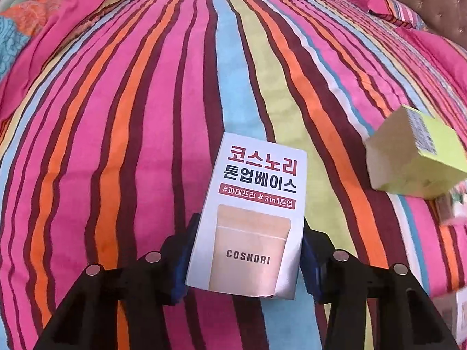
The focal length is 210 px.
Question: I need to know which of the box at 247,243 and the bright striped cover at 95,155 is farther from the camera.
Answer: The bright striped cover.

